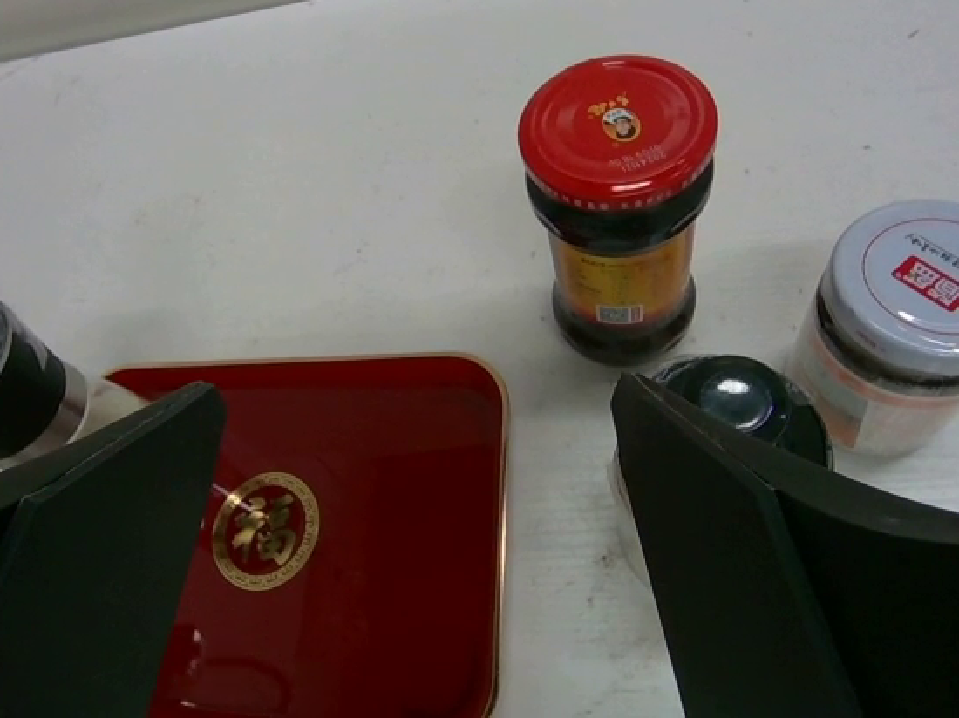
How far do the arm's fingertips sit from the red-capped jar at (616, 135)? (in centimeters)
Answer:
I'd put it at 12.7 cm.
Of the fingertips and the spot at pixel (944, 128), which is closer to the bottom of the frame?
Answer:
The fingertips are nearer the bottom of the frame than the spot at pixel (944, 128).
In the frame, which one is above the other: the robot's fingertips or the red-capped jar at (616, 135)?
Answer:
In the frame, the red-capped jar at (616, 135) is above the robot's fingertips.
